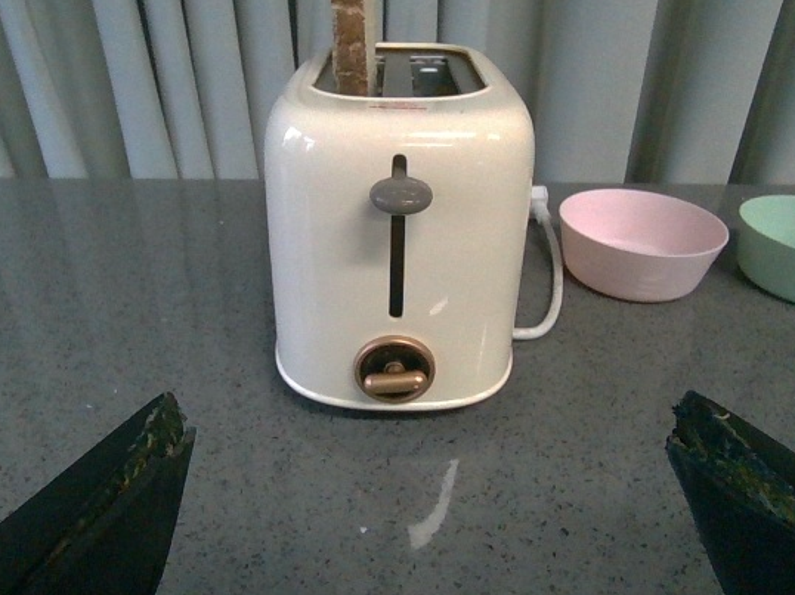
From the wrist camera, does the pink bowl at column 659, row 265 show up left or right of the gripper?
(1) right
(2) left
(1) right

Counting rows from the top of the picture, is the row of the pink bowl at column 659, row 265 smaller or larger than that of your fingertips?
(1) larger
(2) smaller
(2) smaller

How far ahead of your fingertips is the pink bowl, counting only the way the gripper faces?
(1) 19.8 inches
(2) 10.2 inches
(2) 10.2 inches

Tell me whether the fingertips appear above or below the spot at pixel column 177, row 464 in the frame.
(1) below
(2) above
(2) above

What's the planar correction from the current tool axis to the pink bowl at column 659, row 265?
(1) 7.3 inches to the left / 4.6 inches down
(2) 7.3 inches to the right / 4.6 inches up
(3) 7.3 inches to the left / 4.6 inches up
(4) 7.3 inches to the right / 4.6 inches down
(4) 7.3 inches to the right / 4.6 inches down

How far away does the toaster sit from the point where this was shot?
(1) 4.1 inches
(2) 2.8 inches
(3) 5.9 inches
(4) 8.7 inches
(4) 8.7 inches

